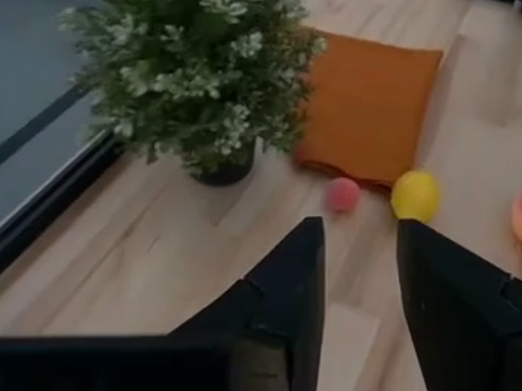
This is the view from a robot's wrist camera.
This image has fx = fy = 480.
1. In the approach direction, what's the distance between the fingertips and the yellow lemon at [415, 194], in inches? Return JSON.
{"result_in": 11.2}
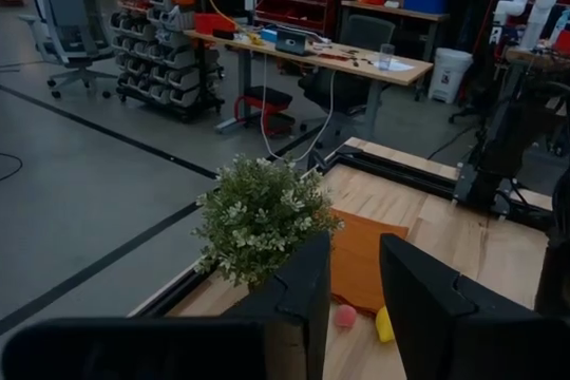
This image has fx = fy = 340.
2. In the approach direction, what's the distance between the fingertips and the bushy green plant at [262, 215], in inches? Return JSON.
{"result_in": 10.8}
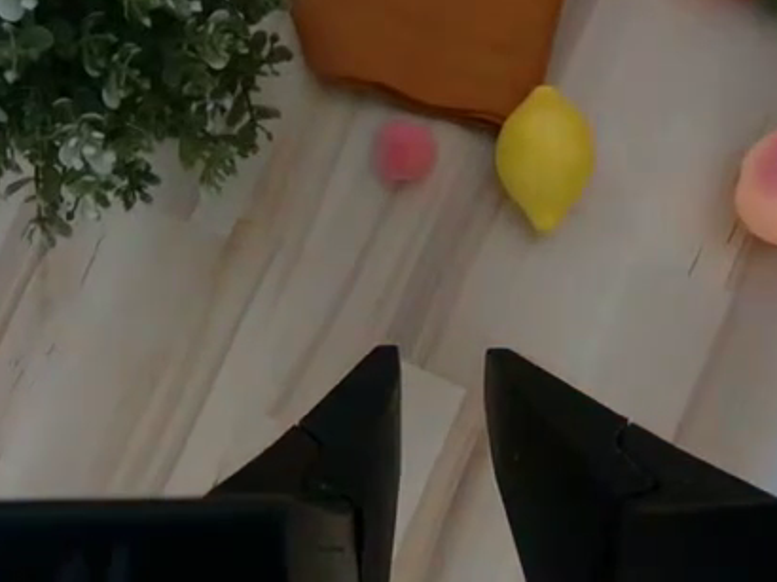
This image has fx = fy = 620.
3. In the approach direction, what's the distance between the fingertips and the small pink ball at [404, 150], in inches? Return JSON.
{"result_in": 7.6}
